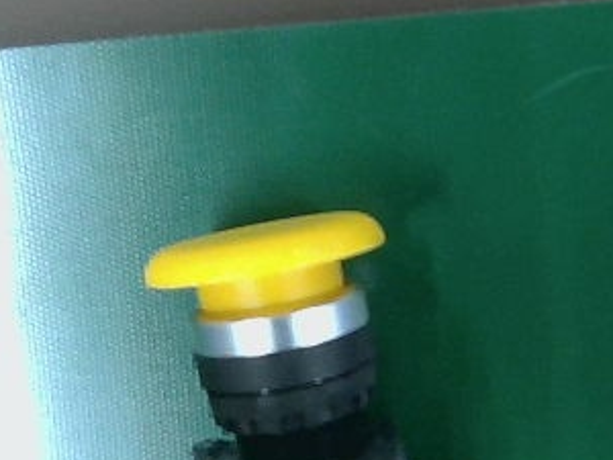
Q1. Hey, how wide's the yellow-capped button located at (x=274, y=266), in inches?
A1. 0.6 in

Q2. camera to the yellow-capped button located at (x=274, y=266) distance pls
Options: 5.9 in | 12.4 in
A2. 5.9 in

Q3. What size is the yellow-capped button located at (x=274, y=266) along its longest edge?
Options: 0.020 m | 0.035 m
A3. 0.035 m

